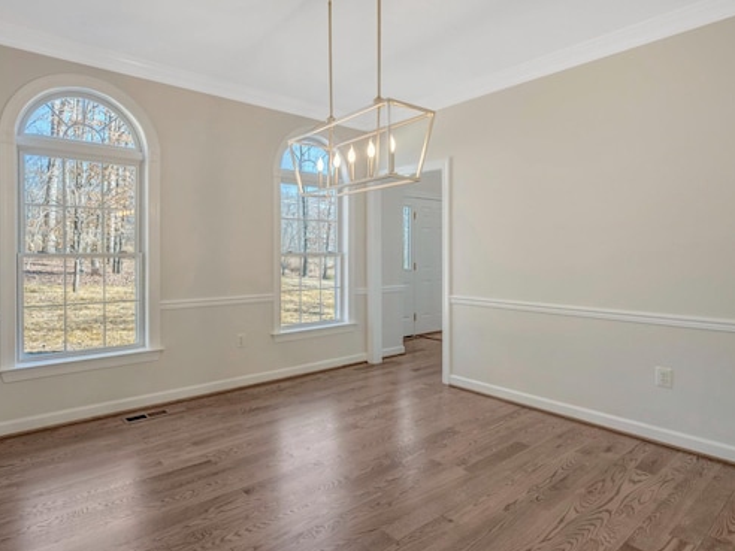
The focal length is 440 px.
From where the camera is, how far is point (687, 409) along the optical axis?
307 cm

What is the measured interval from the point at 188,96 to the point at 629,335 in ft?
12.6

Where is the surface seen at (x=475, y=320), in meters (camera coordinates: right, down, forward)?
(0.97, 0.40, 4.17)

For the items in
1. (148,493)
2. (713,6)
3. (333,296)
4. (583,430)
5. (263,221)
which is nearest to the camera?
(148,493)

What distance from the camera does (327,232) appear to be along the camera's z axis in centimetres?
478

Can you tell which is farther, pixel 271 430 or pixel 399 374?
pixel 399 374

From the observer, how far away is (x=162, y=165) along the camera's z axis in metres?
3.42

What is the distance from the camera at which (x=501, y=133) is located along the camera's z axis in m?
3.89

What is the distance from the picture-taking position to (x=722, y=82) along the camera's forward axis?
2.85 meters

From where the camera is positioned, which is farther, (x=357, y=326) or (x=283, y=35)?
(x=357, y=326)

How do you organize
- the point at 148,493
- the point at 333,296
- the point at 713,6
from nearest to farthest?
the point at 148,493 → the point at 713,6 → the point at 333,296

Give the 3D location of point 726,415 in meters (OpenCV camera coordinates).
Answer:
(2.15, 0.84, 2.93)

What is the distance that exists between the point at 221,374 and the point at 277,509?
1.94 m

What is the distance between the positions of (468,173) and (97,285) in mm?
3294

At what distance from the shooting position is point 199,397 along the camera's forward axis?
3.73 m

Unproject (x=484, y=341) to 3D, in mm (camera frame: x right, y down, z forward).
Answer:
(1034, 586, 4125)

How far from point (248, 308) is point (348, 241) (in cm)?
140

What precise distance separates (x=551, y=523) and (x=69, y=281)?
133 inches

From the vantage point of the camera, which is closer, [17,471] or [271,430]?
[17,471]

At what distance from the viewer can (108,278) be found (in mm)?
3293

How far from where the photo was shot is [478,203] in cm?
408

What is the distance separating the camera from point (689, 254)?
301cm

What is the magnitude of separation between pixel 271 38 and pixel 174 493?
2.92 meters
